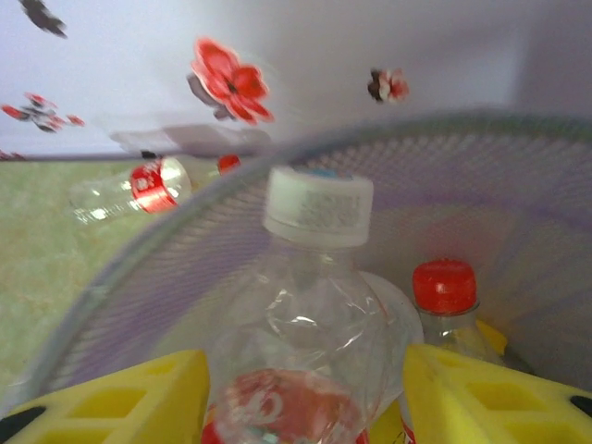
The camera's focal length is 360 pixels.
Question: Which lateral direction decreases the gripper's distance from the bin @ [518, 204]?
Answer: right

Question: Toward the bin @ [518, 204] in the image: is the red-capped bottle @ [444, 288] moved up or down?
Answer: up

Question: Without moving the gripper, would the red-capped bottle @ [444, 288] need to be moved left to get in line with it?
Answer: Yes.

